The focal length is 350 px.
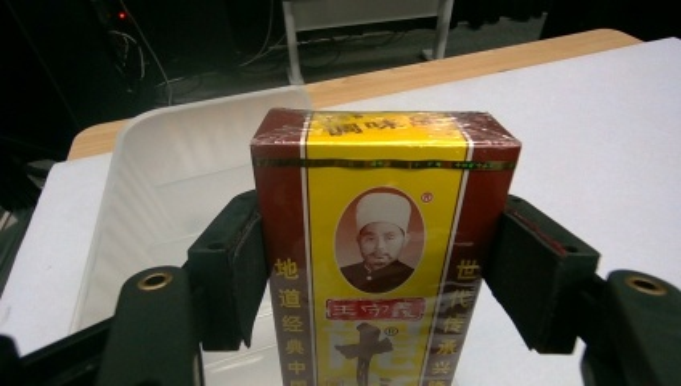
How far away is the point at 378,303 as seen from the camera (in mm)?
95

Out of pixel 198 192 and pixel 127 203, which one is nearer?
pixel 127 203

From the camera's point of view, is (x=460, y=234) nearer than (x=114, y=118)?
Yes

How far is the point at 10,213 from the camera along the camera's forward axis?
1.145 m

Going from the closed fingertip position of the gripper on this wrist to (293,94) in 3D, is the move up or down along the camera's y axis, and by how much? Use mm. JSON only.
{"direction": "up", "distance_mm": 78}

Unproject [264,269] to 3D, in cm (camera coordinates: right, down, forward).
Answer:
(-1.9, 1.9, 8.8)

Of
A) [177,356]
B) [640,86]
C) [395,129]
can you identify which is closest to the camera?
[177,356]

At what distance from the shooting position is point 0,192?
1062mm

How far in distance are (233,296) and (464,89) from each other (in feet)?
1.318

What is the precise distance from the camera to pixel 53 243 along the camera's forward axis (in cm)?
27.4

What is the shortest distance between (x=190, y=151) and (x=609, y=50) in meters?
0.538

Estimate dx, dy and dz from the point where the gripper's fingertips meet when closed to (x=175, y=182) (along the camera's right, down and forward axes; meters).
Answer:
(-0.118, -0.015, 0.114)

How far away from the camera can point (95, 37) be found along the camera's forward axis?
105.3cm

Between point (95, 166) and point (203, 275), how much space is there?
34.5cm

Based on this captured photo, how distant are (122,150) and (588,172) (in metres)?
0.364

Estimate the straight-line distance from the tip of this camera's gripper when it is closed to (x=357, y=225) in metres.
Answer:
0.030

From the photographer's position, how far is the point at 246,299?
2.94 inches

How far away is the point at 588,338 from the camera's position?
0.065m

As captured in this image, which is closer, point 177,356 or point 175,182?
point 177,356

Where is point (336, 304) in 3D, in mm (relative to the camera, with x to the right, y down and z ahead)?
(-1, 30, 95)

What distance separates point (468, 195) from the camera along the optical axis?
81 millimetres

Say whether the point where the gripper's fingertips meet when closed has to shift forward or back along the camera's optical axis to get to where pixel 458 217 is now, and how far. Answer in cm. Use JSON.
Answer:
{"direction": "back", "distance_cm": 3.0}

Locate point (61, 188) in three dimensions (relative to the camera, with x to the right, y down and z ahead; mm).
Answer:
(-254, -4, 315)

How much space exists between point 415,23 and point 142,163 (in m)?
1.879

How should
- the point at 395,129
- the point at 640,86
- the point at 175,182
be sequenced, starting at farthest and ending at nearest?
1. the point at 640,86
2. the point at 175,182
3. the point at 395,129

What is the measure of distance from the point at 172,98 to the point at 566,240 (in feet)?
5.482

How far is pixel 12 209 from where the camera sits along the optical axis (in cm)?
111.7
